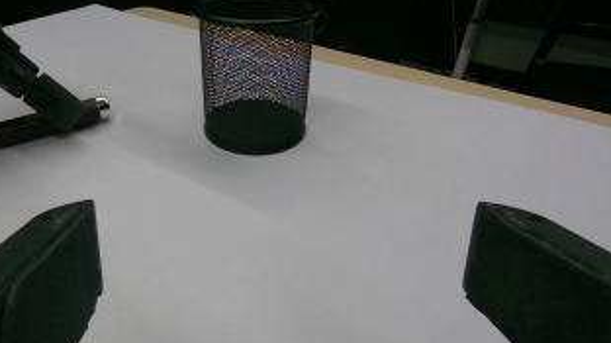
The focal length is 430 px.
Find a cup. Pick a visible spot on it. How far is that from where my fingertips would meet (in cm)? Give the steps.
Where the fingertips would meet: at (277, 218), depth: about 11.2 cm
Cup: at (257, 22), depth: about 26.0 cm
Forward = object depth - fingertip depth = 26.0 - 11.2 = 14.8 cm
Right of the fingertips: about 0.0 cm
Down from the fingertips: about -11.1 cm
Total distance = sqrt(forward^2 + right^2 + down^2) = sqrt(14.8^2 + 0.0^2 + (-11.1)^2) = 18.5 cm
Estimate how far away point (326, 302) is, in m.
0.215
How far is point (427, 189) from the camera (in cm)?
28.9
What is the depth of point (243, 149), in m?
0.320
